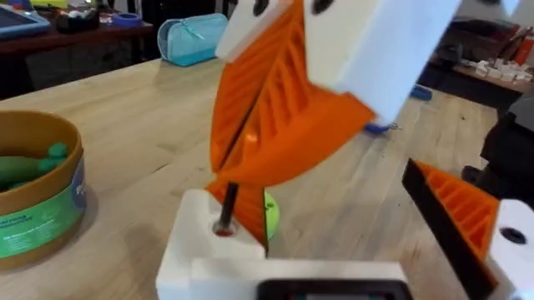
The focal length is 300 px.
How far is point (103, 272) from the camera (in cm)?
28.8
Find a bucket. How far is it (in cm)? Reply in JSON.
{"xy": [37, 204], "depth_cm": 24.8}
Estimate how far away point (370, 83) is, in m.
0.108
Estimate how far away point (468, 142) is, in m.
0.621
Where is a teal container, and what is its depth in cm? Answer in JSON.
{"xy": [190, 37], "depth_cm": 72.8}
